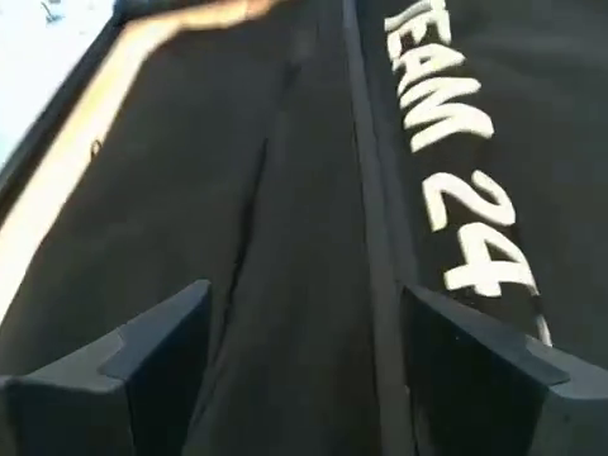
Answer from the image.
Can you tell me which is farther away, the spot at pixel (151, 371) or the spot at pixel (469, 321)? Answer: the spot at pixel (469, 321)
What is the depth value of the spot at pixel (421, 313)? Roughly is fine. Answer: about 0.09m
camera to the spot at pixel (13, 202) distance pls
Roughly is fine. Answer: about 0.39m
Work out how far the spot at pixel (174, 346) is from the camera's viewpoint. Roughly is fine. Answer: about 0.07m
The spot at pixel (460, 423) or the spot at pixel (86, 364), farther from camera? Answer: the spot at pixel (460, 423)
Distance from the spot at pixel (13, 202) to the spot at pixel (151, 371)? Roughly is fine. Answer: about 0.42m
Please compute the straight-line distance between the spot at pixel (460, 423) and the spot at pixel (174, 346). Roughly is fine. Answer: about 0.06m
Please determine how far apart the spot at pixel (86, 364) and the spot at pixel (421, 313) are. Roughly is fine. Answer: about 0.07m
